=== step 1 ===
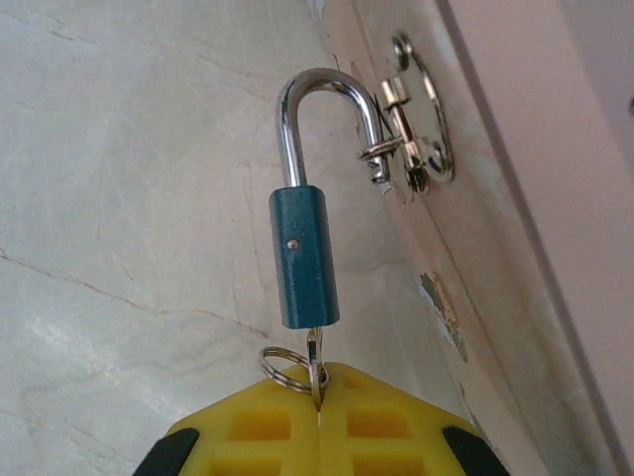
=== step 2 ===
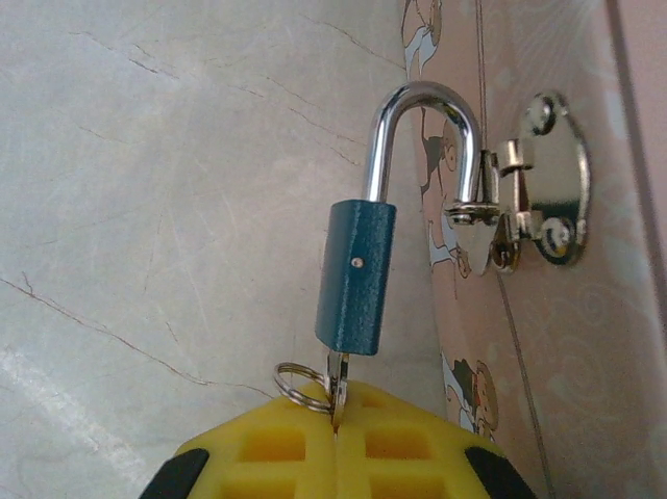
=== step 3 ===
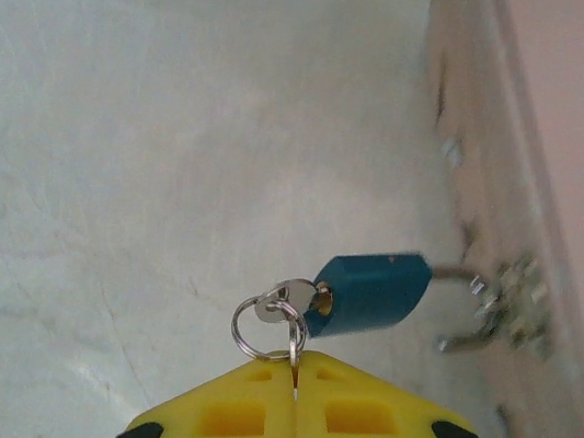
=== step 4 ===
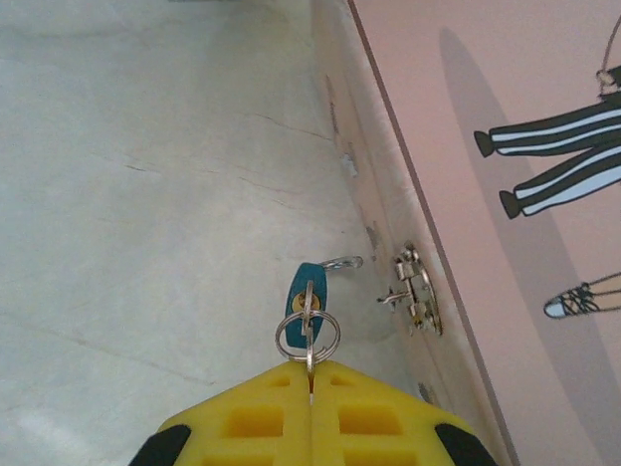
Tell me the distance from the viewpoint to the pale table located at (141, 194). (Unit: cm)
~17.8 cm
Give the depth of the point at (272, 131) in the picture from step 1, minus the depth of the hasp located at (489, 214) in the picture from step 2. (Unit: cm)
6.7 cm
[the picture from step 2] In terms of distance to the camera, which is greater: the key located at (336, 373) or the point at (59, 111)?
the point at (59, 111)
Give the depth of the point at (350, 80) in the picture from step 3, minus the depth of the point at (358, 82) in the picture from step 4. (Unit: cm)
9.3 cm
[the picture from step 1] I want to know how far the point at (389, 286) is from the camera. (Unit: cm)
~13.1 cm
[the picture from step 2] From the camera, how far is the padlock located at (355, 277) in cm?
~6.3 cm
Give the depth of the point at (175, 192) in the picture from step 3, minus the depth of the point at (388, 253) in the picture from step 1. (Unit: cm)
6.4 cm
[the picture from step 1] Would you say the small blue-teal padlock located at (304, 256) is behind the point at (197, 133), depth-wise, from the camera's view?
no
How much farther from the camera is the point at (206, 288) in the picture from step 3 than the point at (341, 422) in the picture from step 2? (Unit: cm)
11.2 cm
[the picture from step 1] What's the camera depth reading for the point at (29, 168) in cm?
~13.6 cm
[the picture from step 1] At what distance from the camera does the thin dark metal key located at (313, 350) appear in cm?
~7.6 cm
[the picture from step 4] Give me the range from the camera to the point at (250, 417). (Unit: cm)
~7.2 cm
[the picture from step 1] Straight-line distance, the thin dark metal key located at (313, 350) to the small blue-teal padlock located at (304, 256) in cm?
~2.0 cm
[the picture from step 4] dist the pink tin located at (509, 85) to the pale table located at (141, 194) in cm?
~15.3 cm
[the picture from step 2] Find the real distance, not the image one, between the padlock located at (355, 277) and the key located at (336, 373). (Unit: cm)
~2.1 cm
